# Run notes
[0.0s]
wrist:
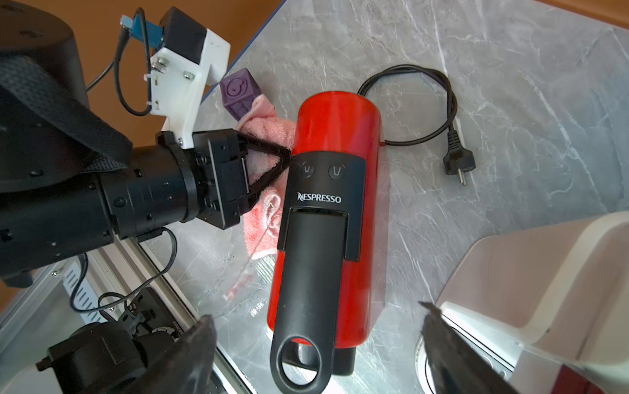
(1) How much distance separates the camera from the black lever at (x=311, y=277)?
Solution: about 16.9 centimeters
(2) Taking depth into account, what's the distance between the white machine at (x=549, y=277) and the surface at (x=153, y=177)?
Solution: about 26.3 centimeters
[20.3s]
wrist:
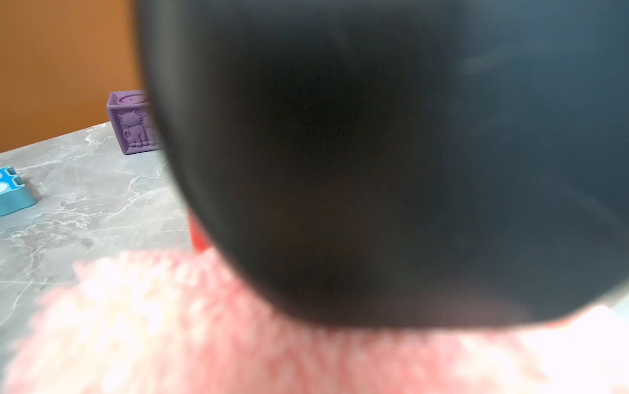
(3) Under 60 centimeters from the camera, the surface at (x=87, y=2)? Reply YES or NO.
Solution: YES
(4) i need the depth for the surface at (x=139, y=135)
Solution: about 30.8 centimeters
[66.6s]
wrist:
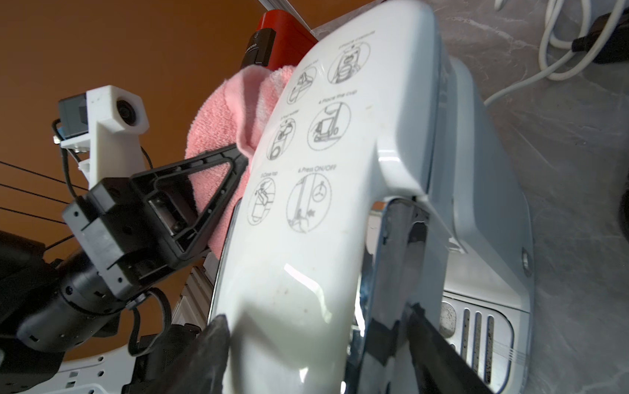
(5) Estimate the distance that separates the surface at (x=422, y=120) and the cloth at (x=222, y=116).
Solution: about 13.8 centimeters
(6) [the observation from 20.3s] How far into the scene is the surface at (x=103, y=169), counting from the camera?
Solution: about 28.7 centimeters
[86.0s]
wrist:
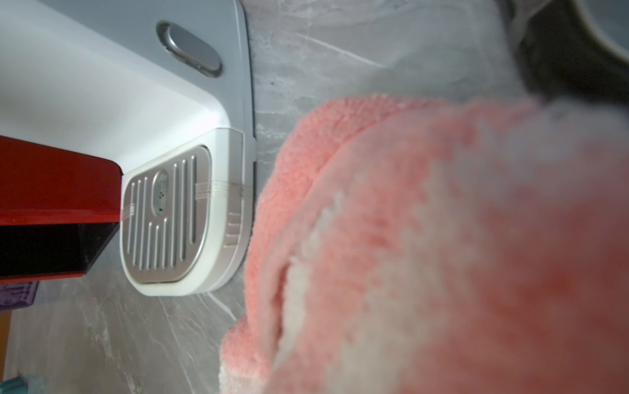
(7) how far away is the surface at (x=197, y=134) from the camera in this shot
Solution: about 15.4 centimeters
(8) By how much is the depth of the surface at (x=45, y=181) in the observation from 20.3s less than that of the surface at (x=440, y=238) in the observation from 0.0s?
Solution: 8.1 centimeters
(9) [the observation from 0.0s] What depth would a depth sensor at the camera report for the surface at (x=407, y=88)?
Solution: about 41.1 centimeters
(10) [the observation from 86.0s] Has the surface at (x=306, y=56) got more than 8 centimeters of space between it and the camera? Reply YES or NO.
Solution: YES
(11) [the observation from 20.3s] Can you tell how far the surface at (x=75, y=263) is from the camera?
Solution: about 19.4 centimeters
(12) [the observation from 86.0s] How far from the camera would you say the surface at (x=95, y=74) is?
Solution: about 11.4 centimeters
